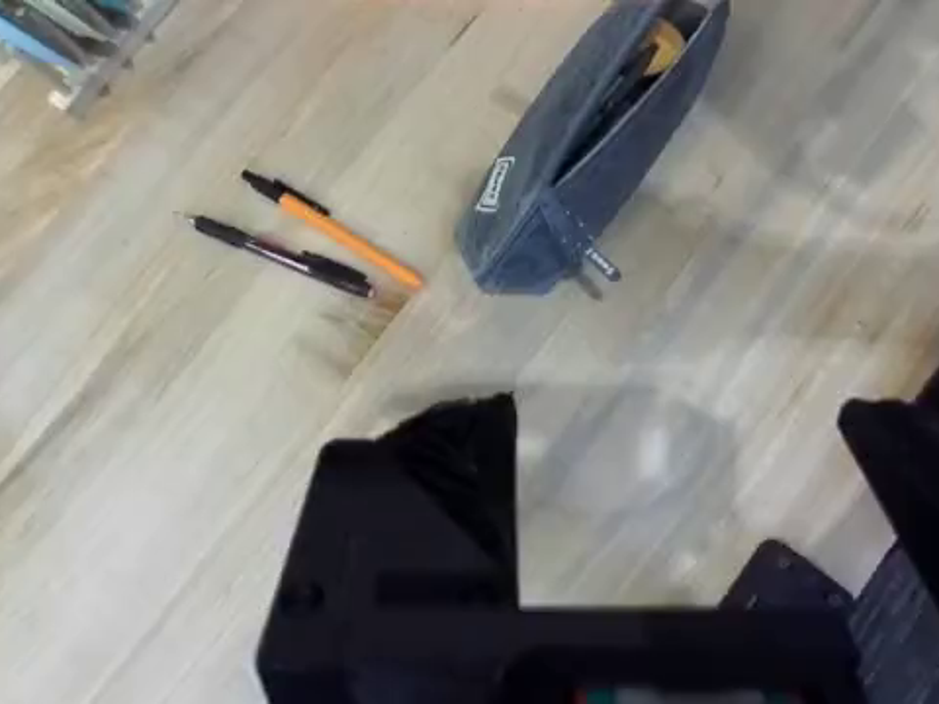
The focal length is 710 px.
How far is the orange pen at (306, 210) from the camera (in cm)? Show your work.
Real size: about 14.2 cm
Opposite edges: (245, 172), (421, 281)
Apparent size = sqrt((421 - 245)^2 + (281 - 172)^2) = 207 px
Depth = focal length * real size / apparent size = 710 * 14.2 / 207 = 48.7 cm
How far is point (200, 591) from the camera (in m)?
0.462
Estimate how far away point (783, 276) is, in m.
0.494
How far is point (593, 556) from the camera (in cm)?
47.0
